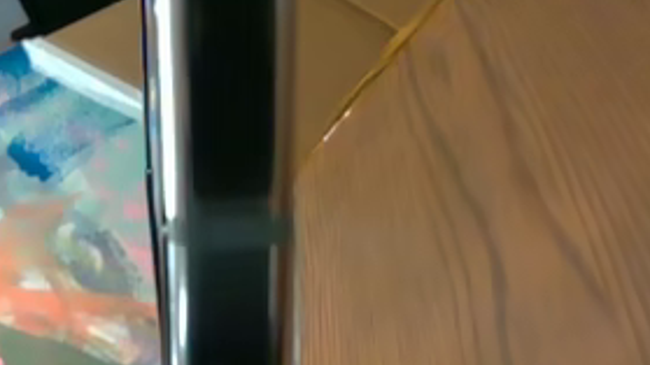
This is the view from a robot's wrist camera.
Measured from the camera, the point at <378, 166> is 69.1 cm away.
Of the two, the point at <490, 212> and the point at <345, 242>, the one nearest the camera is the point at <490, 212>.
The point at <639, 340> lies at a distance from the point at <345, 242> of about 32.8 cm.
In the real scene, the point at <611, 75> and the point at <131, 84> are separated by 48.1 cm, point to point.
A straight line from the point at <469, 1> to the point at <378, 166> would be 16.5 cm long.
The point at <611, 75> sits 48.3 cm from the camera.
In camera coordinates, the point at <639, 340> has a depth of 37.3 cm.
